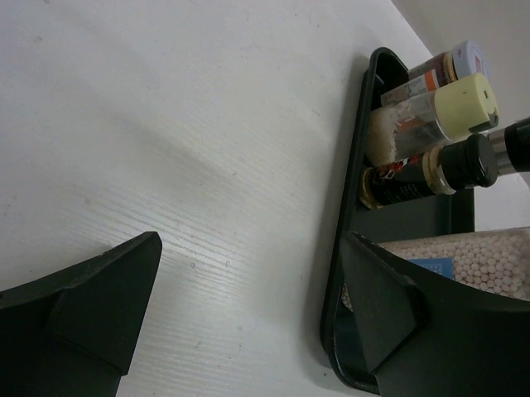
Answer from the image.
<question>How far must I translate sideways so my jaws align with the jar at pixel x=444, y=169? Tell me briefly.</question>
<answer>Close to 14.6 cm right.</answer>
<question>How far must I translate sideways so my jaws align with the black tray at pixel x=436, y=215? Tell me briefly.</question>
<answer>Close to 22.9 cm right.</answer>
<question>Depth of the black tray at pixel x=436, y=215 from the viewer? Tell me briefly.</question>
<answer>Estimated at 40.5 cm.</answer>
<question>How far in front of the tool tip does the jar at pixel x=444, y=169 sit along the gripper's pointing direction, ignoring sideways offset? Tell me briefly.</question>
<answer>Roughly 9.2 cm ahead of the tips.</answer>
